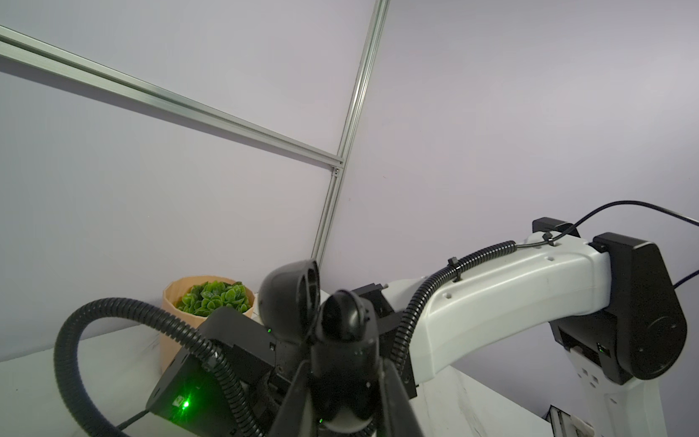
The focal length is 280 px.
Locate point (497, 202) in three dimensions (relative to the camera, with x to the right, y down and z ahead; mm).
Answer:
(378, -38, 728)

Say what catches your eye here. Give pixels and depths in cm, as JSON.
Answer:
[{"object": "black round charging case", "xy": [347, 322], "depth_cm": 8.0}]

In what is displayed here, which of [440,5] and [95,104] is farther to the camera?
[440,5]

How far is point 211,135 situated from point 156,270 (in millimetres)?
270

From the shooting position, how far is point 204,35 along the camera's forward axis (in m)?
0.497

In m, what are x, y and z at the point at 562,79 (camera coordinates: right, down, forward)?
(0.494, -0.302, 0.661)

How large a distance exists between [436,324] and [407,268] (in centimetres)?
65.1

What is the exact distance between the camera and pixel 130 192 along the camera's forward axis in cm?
47.8

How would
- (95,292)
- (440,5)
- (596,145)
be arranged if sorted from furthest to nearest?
(440,5)
(596,145)
(95,292)

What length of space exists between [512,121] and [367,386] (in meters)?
0.797

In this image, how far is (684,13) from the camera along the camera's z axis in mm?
566

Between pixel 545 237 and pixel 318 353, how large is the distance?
261 millimetres

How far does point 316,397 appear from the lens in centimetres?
7.9

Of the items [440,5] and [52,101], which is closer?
[52,101]

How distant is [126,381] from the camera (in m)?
0.411

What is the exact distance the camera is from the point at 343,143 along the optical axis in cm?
92.4

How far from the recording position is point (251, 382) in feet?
0.628

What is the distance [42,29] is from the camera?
0.349m
